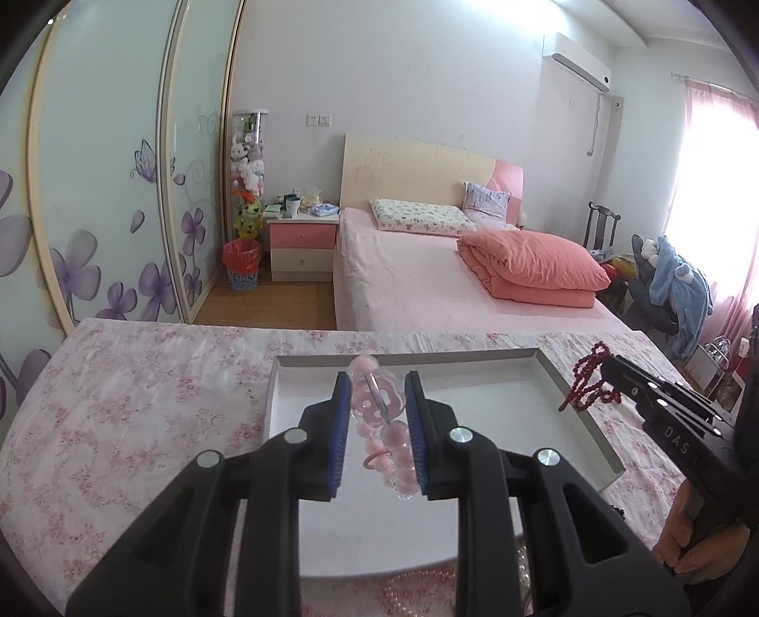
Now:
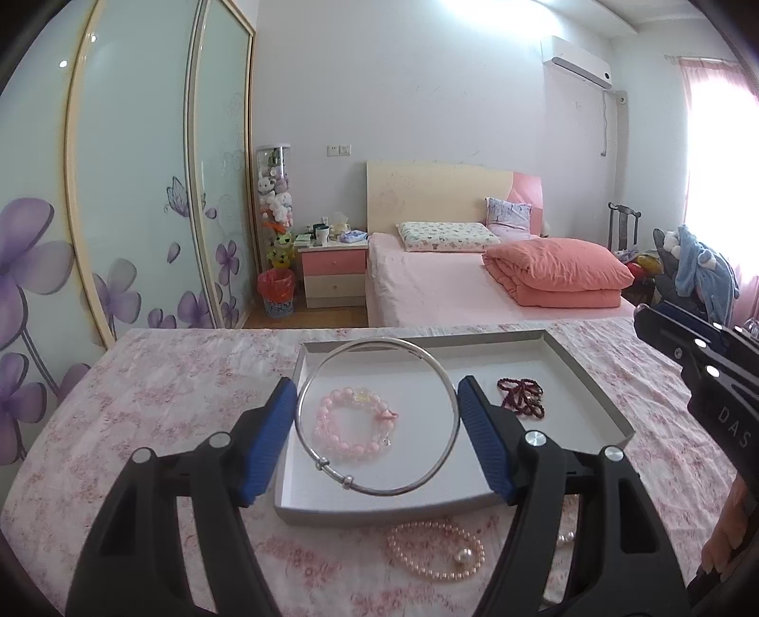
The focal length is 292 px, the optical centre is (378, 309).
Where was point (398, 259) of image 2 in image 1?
[370, 238]
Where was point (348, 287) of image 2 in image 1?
[315, 262]
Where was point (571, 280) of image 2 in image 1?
[548, 277]
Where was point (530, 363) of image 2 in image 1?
[520, 383]
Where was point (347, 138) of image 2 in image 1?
[328, 108]
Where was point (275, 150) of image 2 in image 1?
[253, 115]
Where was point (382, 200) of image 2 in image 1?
[358, 175]
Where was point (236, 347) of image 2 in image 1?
[198, 350]
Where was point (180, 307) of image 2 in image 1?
[142, 280]
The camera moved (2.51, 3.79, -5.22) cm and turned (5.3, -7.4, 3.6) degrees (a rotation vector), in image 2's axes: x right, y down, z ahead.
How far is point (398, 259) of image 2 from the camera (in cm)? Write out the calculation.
In image 1: (370, 238)
Lens distortion: small
With the camera's turn undone = (370, 238) rotated by (-5.3, 7.4, -3.6) degrees = (404, 265)
Shift in x = 404 - 398 = 6 px, too small to triangulate
Depth ≈ 164.1 cm
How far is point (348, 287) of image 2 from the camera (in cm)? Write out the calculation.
In image 1: (315, 262)
Lens distortion: small
With the camera's turn undone = (315, 262) rotated by (-5.3, 7.4, -3.6) degrees = (352, 293)
Shift in y = 293 - 287 = 6 px, too small to triangulate
Depth ≈ 200.5 cm
